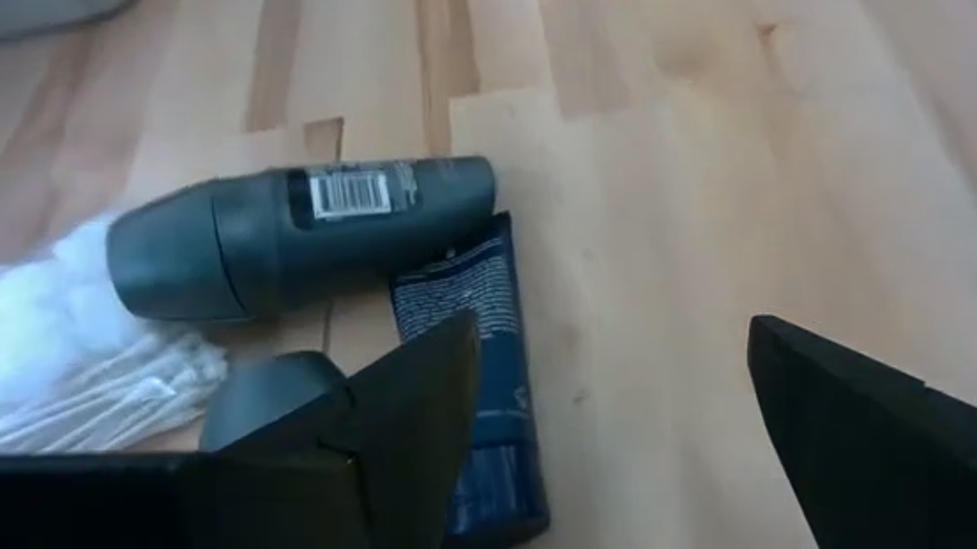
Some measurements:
- Camera's view: is leftward or rightward the way to push the barcode label at (352, 193) so it ends up touching the flat dark blue sachet at (502, 366)?
- rightward
- Explaining to a person looking back at the camera: is the flat dark blue sachet at (502, 366) on their left or right relative to the barcode label at (352, 193)?
- left
